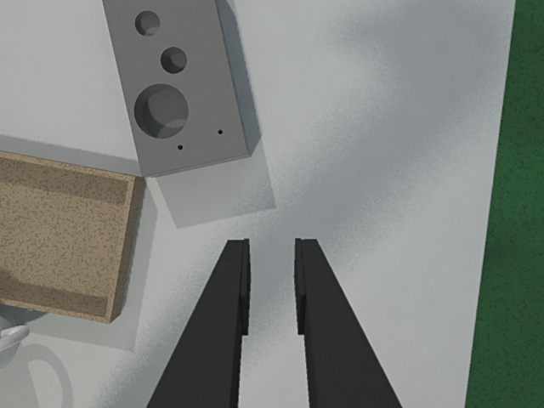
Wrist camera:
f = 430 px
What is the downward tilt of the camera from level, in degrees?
approximately 87°

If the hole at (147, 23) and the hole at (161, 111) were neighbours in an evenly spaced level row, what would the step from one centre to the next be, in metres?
approximately 0.080 m

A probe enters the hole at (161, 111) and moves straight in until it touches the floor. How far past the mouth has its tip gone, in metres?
approximately 0.026 m

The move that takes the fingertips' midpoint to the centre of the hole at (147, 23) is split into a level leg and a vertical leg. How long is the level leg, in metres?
approximately 0.203 m

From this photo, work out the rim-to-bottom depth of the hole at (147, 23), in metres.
approximately 0.010 m

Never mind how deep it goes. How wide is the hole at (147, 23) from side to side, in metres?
approximately 0.023 m

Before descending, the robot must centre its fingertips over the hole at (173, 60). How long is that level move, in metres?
approximately 0.163 m

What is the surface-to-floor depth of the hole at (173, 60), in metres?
approximately 0.020 m

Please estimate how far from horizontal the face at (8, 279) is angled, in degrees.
approximately 0°

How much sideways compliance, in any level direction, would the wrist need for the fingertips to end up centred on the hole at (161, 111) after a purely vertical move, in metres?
approximately 0.136 m

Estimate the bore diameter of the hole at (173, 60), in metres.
approximately 0.024 m

